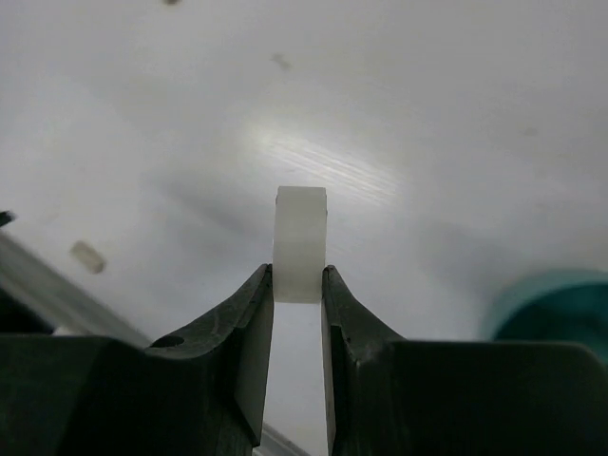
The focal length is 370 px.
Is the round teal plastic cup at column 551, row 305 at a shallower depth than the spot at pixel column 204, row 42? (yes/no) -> Yes.
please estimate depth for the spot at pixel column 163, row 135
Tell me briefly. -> The spot at pixel column 163, row 135 sits about 0.47 metres away.
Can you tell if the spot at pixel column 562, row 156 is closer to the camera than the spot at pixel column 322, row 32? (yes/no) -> Yes.
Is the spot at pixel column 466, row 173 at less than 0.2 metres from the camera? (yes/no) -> No.
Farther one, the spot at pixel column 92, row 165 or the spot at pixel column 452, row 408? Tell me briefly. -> the spot at pixel column 92, row 165
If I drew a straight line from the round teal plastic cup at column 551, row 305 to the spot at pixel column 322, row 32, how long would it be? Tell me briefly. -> 0.33 metres or so.
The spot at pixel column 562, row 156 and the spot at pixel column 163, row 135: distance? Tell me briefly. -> I'd say 0.44 metres.
